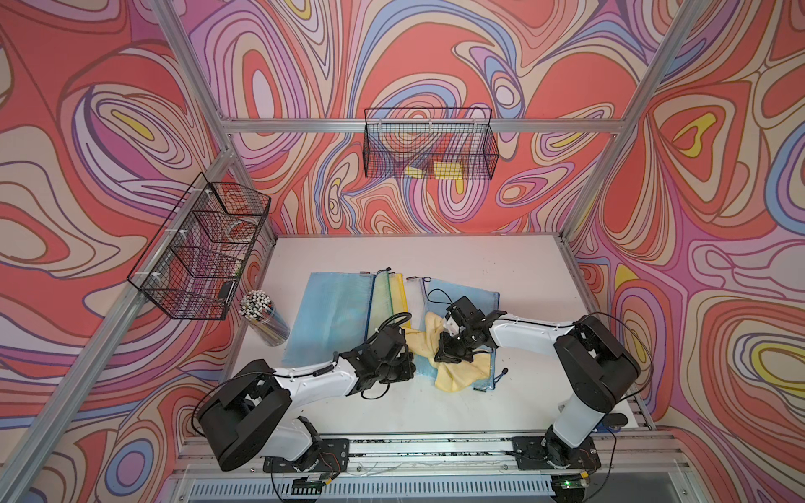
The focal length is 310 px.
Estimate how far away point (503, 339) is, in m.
0.65
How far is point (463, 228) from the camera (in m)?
1.25
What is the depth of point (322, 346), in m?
0.94
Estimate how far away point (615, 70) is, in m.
0.82
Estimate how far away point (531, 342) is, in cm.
57.9
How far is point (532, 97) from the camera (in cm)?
88.3
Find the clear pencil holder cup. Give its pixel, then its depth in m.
(257, 308), 0.809 m
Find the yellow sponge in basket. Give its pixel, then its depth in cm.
(448, 169), 93.2 cm
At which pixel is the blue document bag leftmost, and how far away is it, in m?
(333, 312), 1.013 m
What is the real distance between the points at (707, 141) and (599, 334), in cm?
54.7
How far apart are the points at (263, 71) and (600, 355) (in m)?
1.02
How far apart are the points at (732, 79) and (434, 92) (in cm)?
64.6
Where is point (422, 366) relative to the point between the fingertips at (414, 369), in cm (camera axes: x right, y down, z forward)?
2.4, -0.2, 2.3
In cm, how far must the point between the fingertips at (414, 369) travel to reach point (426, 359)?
5.1
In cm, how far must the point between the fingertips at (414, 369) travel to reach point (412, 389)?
5.6
